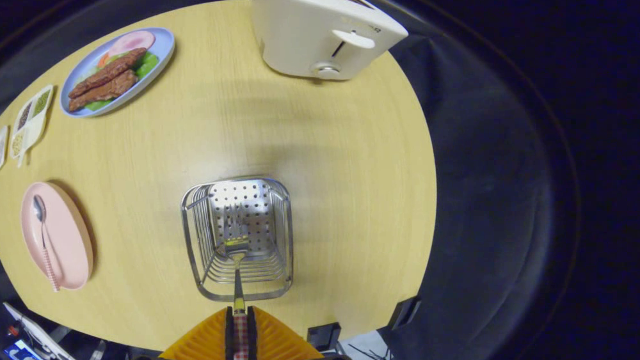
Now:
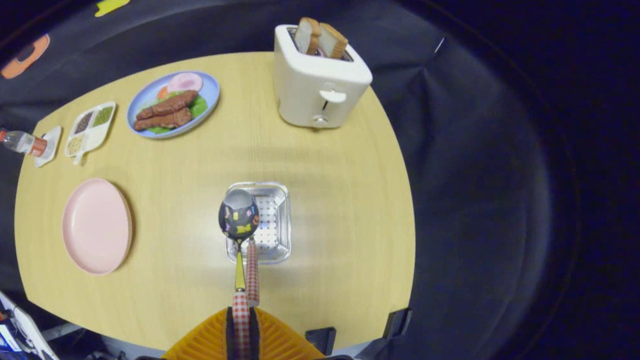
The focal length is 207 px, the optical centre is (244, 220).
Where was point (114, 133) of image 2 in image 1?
[52, 120]
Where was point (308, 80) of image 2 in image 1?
[311, 14]
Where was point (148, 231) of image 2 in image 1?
[109, 235]
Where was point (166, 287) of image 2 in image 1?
[147, 295]
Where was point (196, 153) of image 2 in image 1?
[148, 124]
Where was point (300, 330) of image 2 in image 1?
[301, 327]
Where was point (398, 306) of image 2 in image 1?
[407, 296]
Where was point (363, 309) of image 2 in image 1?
[371, 302]
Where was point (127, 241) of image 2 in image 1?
[90, 252]
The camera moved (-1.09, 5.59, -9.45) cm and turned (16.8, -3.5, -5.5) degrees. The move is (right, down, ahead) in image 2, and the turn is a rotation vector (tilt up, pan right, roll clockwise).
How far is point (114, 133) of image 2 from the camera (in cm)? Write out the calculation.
In image 1: (52, 120)
Lens distortion: too large to triangulate
Estimated depth ≈ 36.4 cm
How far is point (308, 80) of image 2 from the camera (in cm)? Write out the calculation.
In image 1: (311, 14)
Lens distortion: too large to triangulate
Estimated depth ≈ 18.9 cm
